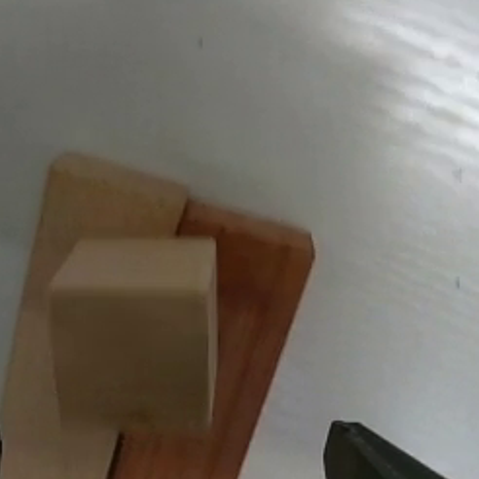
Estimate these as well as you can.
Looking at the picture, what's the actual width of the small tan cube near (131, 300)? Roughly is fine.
3 centimetres

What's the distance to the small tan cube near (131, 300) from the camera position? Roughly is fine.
14 centimetres

